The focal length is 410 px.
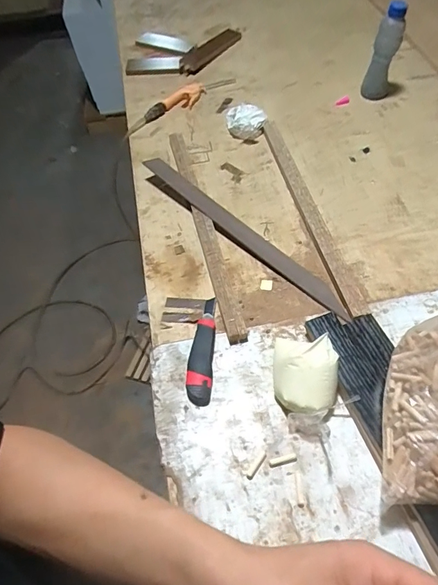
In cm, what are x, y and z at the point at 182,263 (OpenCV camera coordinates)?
(-6.9, -5.3, 77.9)

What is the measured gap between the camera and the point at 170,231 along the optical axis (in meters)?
0.833

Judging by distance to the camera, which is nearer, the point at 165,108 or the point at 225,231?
the point at 225,231

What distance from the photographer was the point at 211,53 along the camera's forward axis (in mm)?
1105

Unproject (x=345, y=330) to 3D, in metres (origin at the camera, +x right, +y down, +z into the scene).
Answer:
(0.200, 0.060, 0.639)

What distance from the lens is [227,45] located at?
112.8cm

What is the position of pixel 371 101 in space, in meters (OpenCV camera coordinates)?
(0.372, -0.464, 0.995)

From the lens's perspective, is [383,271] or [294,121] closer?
[383,271]

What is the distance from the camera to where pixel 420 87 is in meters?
1.019

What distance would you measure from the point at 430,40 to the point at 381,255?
76.4 cm

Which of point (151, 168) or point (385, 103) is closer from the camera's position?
point (151, 168)

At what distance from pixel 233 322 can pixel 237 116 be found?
53.6cm

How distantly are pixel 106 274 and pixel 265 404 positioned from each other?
4.387 ft

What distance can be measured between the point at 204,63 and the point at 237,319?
75.3cm

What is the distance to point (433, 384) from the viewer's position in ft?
1.723

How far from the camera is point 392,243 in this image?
30.43 inches

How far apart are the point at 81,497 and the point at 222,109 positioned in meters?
0.933

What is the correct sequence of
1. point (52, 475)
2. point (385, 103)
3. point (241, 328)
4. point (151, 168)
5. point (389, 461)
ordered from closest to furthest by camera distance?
point (52, 475), point (389, 461), point (241, 328), point (151, 168), point (385, 103)

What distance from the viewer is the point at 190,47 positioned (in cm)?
108.3

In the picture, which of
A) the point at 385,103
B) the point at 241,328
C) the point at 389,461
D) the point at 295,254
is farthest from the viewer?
the point at 385,103

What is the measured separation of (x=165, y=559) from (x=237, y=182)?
75.5cm

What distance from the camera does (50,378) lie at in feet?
5.087

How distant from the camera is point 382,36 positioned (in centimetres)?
89.6
